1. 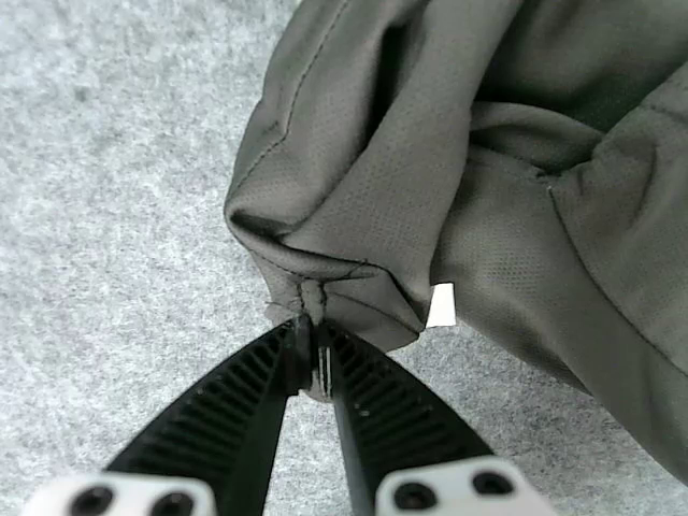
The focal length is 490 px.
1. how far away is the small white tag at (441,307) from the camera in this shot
165 millimetres.
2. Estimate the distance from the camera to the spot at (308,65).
122 millimetres.
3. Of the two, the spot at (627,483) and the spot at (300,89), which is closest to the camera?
The spot at (300,89).
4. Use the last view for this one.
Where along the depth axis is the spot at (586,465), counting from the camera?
205 millimetres.
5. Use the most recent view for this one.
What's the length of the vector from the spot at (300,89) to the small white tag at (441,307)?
85 millimetres.
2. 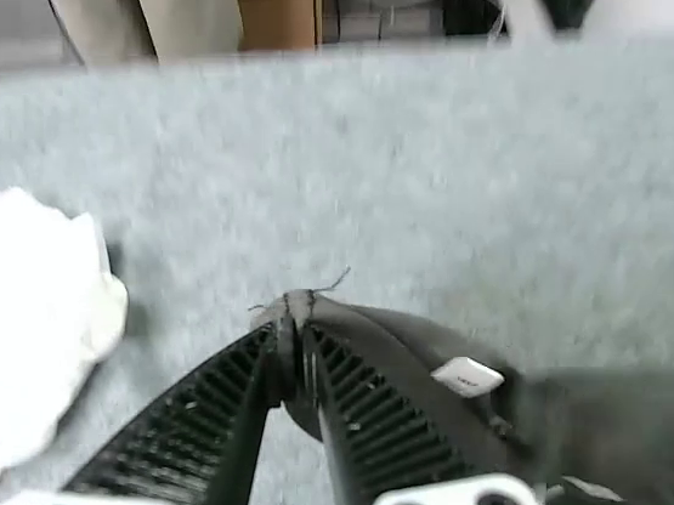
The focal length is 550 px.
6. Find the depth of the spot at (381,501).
75 millimetres.
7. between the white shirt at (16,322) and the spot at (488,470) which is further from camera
The white shirt at (16,322).
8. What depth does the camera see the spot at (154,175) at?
450 millimetres.
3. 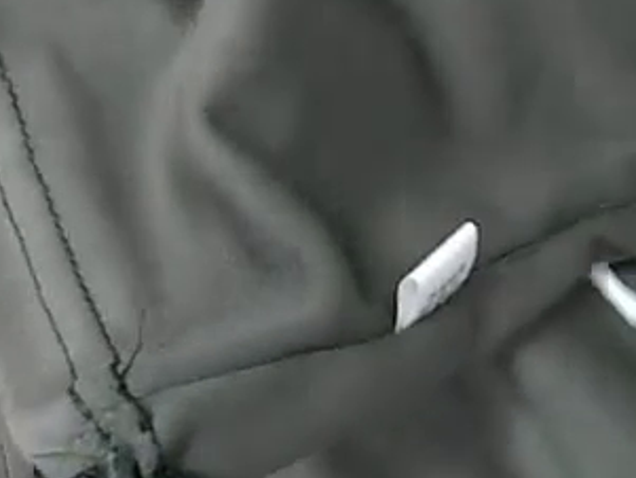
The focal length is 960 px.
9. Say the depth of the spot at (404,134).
172 millimetres.
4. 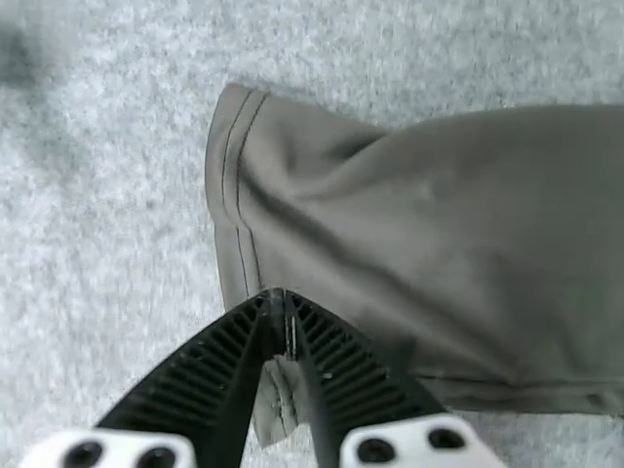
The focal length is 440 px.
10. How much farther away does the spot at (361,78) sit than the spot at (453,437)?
122 millimetres.
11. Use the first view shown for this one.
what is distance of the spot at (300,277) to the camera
149 millimetres.
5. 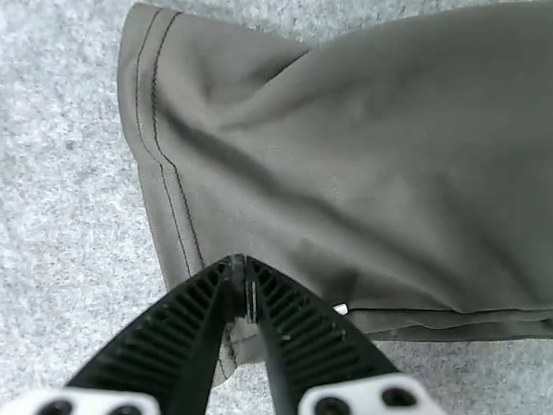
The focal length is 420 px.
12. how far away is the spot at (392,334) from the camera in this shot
217 millimetres.
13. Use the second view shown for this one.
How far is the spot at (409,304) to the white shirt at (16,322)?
285 millimetres.
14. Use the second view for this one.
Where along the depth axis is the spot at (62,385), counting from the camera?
374 millimetres.
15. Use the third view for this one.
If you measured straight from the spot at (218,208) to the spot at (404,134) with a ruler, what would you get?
35 millimetres.
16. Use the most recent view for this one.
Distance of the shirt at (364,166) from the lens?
187 millimetres.
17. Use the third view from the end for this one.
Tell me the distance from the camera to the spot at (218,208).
161 millimetres.
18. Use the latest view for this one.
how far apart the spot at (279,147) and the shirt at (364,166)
38 millimetres.
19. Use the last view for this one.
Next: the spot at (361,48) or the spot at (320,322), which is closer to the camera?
The spot at (320,322).
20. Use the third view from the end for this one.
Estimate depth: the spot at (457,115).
174 millimetres.
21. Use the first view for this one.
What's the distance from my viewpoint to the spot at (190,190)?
158 millimetres.
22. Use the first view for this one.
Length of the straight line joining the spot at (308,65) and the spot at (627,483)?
215 millimetres.
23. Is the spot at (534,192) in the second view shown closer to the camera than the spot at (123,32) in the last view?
No.
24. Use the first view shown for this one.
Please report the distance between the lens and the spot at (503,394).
192 millimetres.
